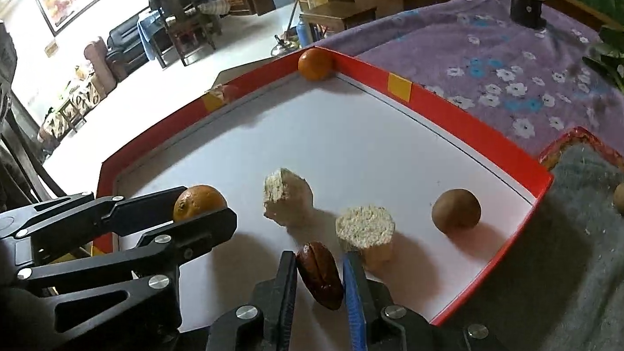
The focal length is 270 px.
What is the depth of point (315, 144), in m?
0.198
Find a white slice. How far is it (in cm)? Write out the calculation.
Location: (286, 191)
Edge pixels: (288, 170), (288, 226)
Apparent size = 226 - 170 = 56 px
True size: about 3.0 cm
Distance from the camera = focal length * true size / apparent size = 270 * 3.0 / 56 = 14.5 cm
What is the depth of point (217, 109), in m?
0.250
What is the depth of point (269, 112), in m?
0.237
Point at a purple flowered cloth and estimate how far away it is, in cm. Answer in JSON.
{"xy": [526, 82], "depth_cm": 20.7}
